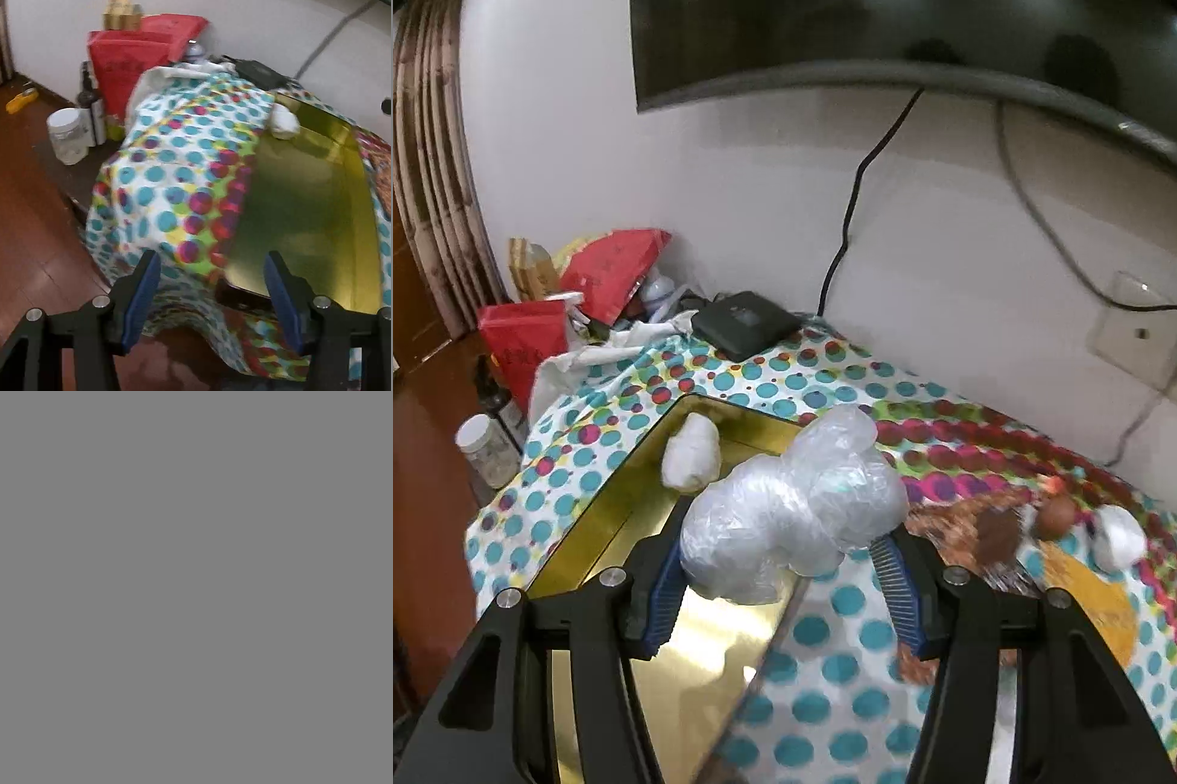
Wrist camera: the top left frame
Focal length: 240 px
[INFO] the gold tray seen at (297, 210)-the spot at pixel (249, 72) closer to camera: The gold tray seen at (297, 210).
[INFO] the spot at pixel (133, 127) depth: 0.397 m.
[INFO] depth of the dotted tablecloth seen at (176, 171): 0.298 m.
